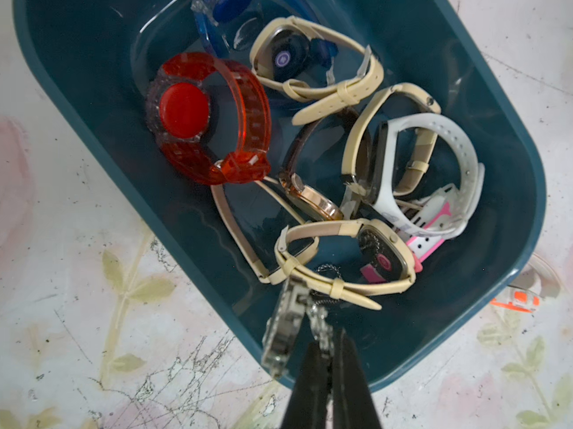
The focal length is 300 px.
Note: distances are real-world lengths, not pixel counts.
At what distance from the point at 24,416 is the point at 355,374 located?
0.253 metres

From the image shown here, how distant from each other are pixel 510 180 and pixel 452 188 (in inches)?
1.18

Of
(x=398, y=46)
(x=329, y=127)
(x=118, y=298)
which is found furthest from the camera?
(x=118, y=298)

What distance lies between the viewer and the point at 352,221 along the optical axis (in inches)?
6.24

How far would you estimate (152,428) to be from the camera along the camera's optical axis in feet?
0.743

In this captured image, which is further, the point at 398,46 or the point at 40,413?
the point at 40,413

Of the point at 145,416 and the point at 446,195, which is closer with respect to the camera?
the point at 446,195

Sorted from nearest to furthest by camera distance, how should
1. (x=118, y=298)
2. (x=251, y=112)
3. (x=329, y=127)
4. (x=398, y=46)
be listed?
(x=251, y=112) < (x=398, y=46) < (x=329, y=127) < (x=118, y=298)

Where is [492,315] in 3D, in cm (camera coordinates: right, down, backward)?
(15.1, 7.0, -20.3)

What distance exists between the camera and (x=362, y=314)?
0.182m

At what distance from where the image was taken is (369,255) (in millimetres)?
166

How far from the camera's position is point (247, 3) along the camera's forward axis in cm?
17.0

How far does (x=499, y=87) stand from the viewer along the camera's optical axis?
123mm

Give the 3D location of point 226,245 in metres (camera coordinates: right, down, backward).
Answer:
(-0.032, 0.016, -0.179)

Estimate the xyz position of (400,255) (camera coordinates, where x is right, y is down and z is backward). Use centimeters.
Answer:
(5.8, 1.9, -14.5)

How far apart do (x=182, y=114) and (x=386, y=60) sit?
128 millimetres

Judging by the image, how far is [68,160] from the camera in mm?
207

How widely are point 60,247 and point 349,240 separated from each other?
0.186 m

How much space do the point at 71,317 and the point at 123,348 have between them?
38 mm

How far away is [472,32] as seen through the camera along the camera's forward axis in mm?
180

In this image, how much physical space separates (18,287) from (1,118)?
10.0 centimetres

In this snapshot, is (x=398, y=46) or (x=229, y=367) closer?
(x=398, y=46)

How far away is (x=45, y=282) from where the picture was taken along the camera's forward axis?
0.715 ft
